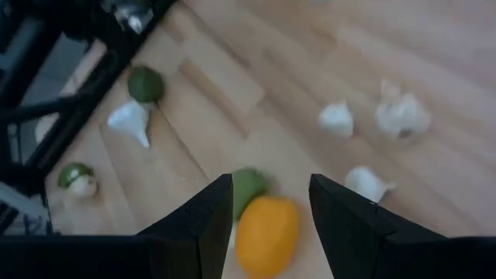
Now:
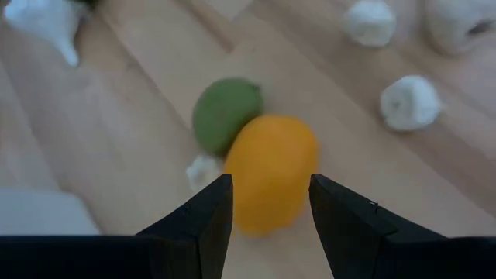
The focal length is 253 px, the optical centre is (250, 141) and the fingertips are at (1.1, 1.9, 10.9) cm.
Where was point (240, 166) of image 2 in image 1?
[247, 233]
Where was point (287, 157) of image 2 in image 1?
[274, 228]
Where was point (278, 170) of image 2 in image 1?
[269, 237]
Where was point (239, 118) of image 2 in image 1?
[249, 196]
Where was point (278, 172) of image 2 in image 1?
[269, 238]
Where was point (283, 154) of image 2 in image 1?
[272, 226]
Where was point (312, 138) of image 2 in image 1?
[294, 213]
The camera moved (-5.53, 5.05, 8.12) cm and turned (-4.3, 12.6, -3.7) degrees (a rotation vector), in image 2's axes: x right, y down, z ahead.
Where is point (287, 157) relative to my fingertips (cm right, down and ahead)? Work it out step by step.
Same point in image 1: (274, 228)
Lens distortion: small
With the camera's turn undone = (274, 228) rotated by (4.3, -12.6, 3.7) degrees = (213, 207)
Shift in x = 213 - 287 = -74 px
Pixels from centre = 213 - 250 = -37 px
Depth = (focal length * move right - pixels from centre * move ahead) / shift = (253 * (-5.53) - (-37) * 8.12) / (-74) = (-1399.09 - (-300.44)) / (-74) = -1098.65 / (-74) = 14.8 cm
Right of the camera = (x - centre x) * depth / focal length = (287 - 250) * 14.8 / 253 = 2.2 cm
Down from the camera = (y - centre y) * depth / focal length = (157 - 141) * 14.8 / 253 = 0.9 cm
From the fingertips = (right, down, depth) - fingertips = (2.2, 0.9, 14.8) - (1.1, 1.9, 10.9) = (1.1, -1.0, 3.9) cm
Between the fingers? no
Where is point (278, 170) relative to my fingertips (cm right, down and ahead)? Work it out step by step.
Same point in image 1: (269, 237)
Lens distortion: small
With the camera's turn undone = (269, 237) rotated by (4.3, -12.6, 3.7) degrees = (208, 216)
Shift in x = 208 - 278 = -70 px
Pixels from centre = 208 - 250 = -42 px
Depth = (focal length * move right - pixels from centre * move ahead) / shift = (253 * (-5.53) - (-42) * 8.12) / (-70) = (-1399.09 - (-341.04)) / (-70) = -1058.05 / (-70) = 15.1 cm
Right of the camera = (x - centre x) * depth / focal length = (278 - 250) * 15.1 / 253 = 1.7 cm
Down from the camera = (y - centre y) * depth / focal length = (170 - 141) * 15.1 / 253 = 1.7 cm
From the fingertips = (right, down, depth) - fingertips = (1.7, 1.7, 15.1) - (1.1, 1.9, 10.9) = (0.6, -0.2, 4.2) cm
Between the fingers? no
